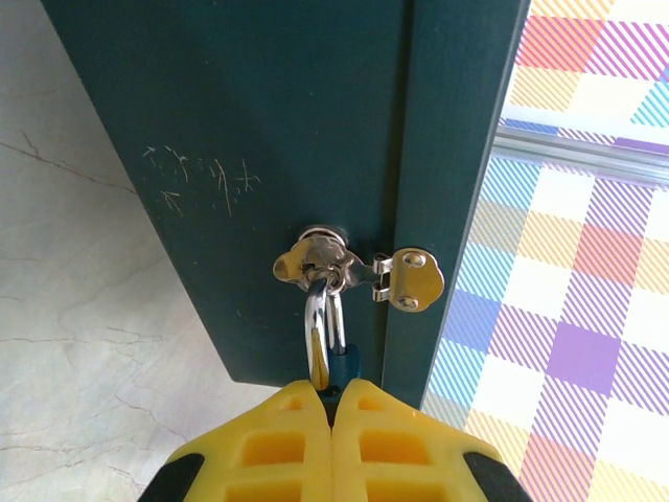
<question>Please tell me the depth of the tiny padlock at (317,335) as seen from the camera. Measure in centimeters. Round it. Say it as you would aloud.</question>
<answer>Nine centimetres.</answer>
<question>Tell me how far into the scene the spot at pixel (71,16) sits, measured from the camera. Measure in centimeters. Round it. Say it as you would aloud.</question>
<answer>Seven centimetres.</answer>
<question>Along the viewing direction, how far away is the spot at pixel (135,38)? Measure in centimeters. Round it. Say it as you would aloud.</question>
<answer>Seven centimetres.</answer>
<question>Which is closer: the spot at pixel (246,177), the spot at pixel (378,71)?</question>
<answer>The spot at pixel (378,71).</answer>
<question>closer to camera: the spot at pixel (363,229) or the spot at pixel (267,18)?</question>
<answer>The spot at pixel (267,18).</answer>
<question>Find the distance between the spot at pixel (398,440) and the camera. Measure in centimeters. Round it. Say it as you would aloud.</question>
<answer>Seven centimetres.</answer>
<question>How far apart, point to point, are the spot at pixel (398,440) and the tiny padlock at (317,335)? Measure in centimeters. Round it. Say it as you would aloud.</question>
<answer>Three centimetres.</answer>
